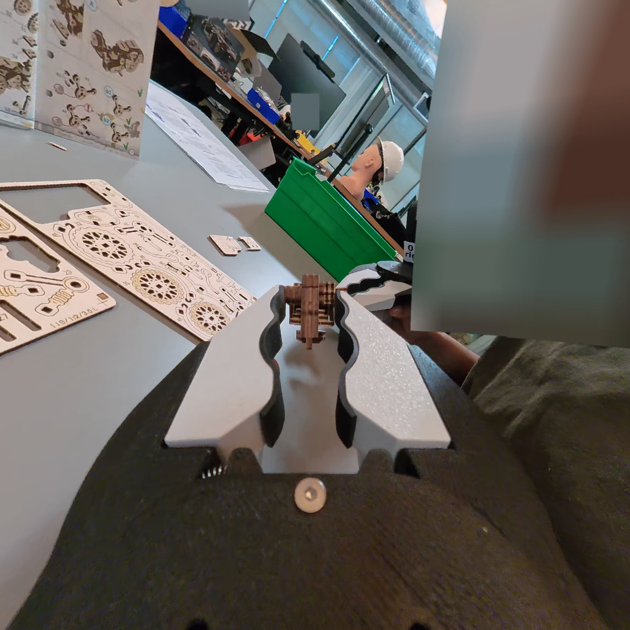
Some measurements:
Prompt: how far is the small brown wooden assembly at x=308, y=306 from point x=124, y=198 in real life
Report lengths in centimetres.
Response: 20.4

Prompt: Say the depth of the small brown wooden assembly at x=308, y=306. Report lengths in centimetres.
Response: 13.6

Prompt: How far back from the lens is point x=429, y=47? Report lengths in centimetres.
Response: 401.7

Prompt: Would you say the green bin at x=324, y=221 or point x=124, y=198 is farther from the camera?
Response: green bin at x=324, y=221

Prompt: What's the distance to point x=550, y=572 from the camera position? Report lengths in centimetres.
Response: 4.4

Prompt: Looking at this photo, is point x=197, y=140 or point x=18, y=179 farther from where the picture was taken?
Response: point x=197, y=140

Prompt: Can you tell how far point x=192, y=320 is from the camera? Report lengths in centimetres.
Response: 18.7

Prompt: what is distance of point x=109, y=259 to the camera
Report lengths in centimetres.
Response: 17.3

